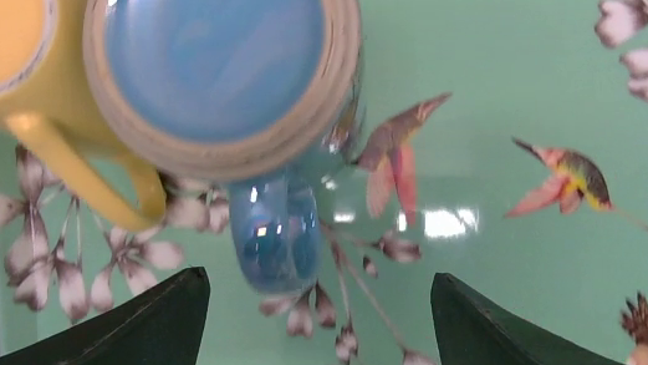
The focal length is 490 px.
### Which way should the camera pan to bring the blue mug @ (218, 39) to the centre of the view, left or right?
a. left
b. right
a.

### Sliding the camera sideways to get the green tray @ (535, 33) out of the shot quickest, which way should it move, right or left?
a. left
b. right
a.

